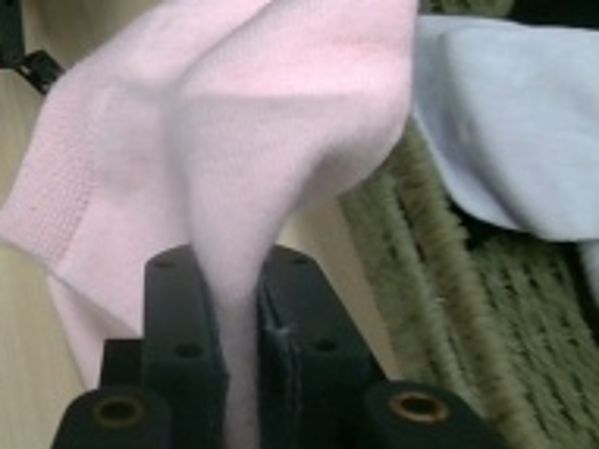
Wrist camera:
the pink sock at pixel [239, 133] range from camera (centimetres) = 10.6
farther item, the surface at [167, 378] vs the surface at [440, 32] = surface at [440, 32]
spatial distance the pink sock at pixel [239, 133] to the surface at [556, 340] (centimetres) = 22.4
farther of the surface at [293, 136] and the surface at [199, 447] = surface at [293, 136]
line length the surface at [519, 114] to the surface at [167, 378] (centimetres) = 23.3
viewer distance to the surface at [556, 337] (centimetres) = 29.2
